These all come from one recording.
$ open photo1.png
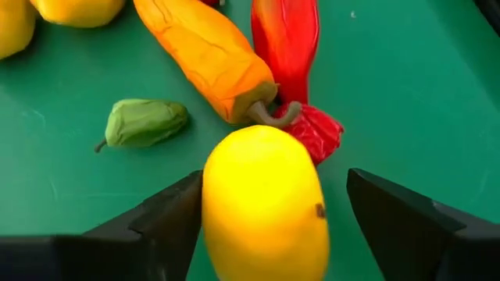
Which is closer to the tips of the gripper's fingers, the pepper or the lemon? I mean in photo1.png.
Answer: lemon
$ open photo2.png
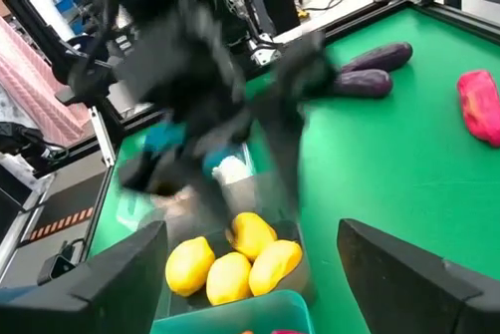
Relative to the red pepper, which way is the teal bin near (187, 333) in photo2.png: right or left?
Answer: left
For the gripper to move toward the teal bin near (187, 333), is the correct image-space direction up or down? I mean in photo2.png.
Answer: down
